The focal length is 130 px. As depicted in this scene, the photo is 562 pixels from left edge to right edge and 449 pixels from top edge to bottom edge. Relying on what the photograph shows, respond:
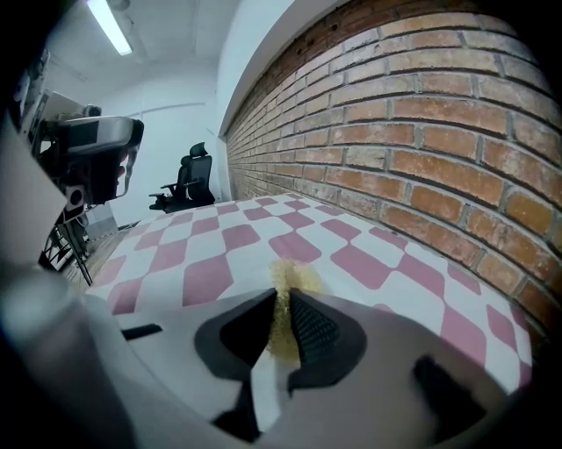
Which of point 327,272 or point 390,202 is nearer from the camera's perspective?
point 327,272

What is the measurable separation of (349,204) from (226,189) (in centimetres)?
253.9

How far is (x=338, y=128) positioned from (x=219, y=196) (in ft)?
8.452

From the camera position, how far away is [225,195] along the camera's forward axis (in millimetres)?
2470

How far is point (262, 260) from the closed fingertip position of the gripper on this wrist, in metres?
0.086

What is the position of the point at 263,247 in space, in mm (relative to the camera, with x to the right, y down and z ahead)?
(-31, 37, 218)

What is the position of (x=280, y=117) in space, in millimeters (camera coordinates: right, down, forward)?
(-9, -518, 533)

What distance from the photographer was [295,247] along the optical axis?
218 mm

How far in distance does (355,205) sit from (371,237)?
0.121m

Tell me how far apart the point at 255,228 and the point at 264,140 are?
700 millimetres

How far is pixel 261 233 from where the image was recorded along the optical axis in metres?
0.259

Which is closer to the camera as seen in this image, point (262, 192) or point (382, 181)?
point (382, 181)

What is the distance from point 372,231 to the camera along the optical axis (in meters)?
0.260

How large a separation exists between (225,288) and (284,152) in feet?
1.987

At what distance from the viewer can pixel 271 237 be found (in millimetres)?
248

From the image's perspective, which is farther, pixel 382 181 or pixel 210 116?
pixel 210 116

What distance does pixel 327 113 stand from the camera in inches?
12.63

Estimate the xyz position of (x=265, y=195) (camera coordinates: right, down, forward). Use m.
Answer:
(-0.116, -0.210, 0.891)

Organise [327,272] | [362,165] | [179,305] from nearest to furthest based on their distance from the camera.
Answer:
[179,305] → [327,272] → [362,165]

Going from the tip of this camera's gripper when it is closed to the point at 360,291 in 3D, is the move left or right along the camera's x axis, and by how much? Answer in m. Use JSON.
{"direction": "right", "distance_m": 0.099}

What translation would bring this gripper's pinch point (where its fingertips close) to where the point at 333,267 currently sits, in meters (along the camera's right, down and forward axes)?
(0.078, 0.005, 0.068)

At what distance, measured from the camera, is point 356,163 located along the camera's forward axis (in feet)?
0.977

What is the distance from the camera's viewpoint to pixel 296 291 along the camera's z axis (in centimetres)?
9.9

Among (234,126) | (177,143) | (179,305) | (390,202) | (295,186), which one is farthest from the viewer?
(177,143)

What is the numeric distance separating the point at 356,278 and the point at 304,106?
0.560 meters

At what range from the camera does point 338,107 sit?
0.283m

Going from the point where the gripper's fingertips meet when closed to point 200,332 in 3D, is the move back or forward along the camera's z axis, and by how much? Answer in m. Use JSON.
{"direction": "back", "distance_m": 0.063}
